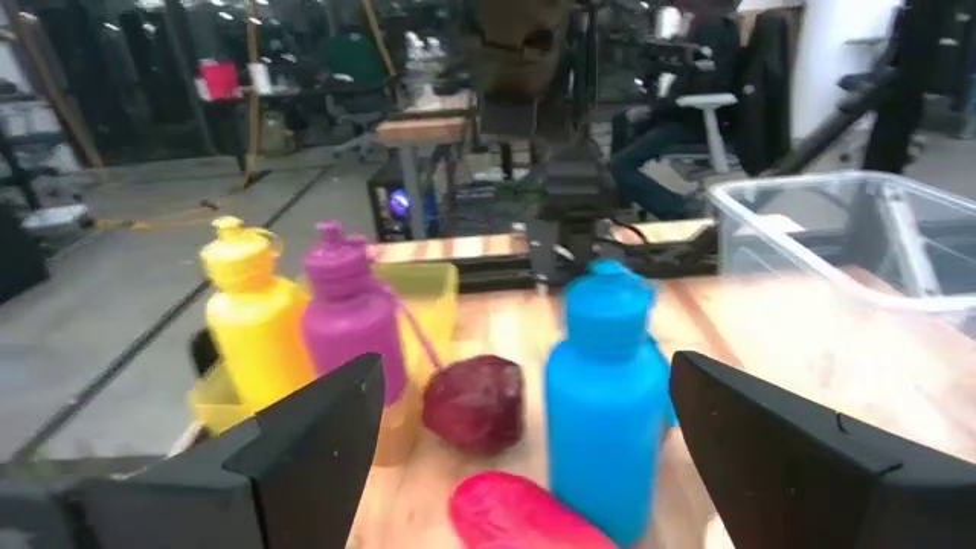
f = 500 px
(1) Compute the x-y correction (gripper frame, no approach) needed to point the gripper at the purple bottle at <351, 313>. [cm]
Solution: The in-plane displacement from the gripper axis to the purple bottle at <351, 313> amounts to 11.2 cm left and 9.0 cm down.
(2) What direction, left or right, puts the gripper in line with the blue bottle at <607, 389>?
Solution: Should be right.
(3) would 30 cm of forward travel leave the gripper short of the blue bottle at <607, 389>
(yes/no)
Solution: no
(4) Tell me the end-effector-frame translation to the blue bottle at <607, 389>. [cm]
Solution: Using the gripper's own axes, the move from the fingertips to the blue bottle at <607, 389> is 5.1 cm right, 9.0 cm down and 13.1 cm forward.
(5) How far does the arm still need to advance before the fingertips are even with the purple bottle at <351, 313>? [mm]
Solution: Still 230 mm.
